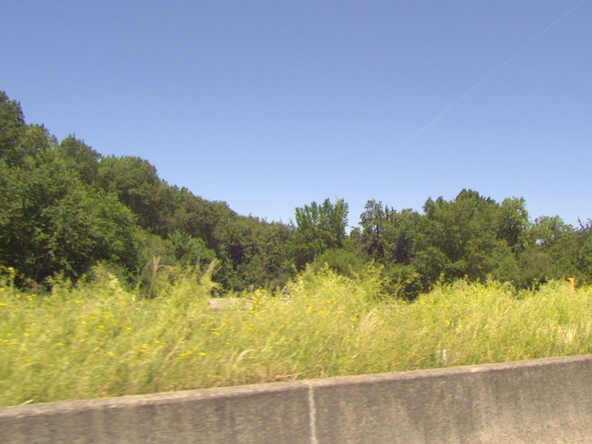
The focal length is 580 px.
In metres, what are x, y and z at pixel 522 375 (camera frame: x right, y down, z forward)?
(1.70, 1.10, 4.20)

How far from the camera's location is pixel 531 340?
189 inches

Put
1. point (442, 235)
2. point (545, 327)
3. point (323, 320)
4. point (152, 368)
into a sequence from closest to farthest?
point (152, 368) → point (323, 320) → point (545, 327) → point (442, 235)

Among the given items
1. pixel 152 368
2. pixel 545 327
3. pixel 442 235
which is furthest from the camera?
pixel 442 235

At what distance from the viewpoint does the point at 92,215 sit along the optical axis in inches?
2001

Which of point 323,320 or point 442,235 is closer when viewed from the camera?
point 323,320

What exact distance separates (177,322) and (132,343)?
118 centimetres

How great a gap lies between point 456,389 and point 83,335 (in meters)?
2.50

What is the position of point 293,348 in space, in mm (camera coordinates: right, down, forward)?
(-14, 830, 3904)

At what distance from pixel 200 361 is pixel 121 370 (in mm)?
456

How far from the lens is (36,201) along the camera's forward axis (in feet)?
159

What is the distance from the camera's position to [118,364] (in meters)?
3.11

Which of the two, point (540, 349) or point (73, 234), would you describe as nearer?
point (540, 349)

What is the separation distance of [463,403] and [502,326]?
55.8 inches

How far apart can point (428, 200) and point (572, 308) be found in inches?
2060

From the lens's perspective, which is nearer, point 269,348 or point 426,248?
point 269,348

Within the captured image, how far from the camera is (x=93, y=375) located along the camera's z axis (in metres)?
3.21

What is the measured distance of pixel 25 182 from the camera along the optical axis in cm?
4554

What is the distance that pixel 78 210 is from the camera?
47.7 meters

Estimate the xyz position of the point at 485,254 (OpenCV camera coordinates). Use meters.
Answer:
(17.90, 2.95, 54.22)

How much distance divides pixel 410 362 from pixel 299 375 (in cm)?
110

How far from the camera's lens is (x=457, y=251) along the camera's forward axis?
2333 inches

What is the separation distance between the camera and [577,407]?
4463mm
